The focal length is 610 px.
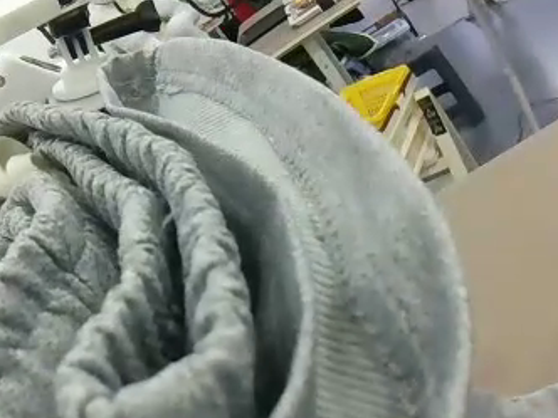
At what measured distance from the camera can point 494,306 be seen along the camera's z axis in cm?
55.3

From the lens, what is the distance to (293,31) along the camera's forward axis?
2.20m

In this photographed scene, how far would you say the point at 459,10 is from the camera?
4.08 metres

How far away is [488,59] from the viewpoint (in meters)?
3.23

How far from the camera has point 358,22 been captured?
4.39 metres

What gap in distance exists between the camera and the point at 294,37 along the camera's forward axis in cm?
209.3

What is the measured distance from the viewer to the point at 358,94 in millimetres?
1960

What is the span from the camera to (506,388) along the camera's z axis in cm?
46.9

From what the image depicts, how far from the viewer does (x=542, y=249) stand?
1.876 ft
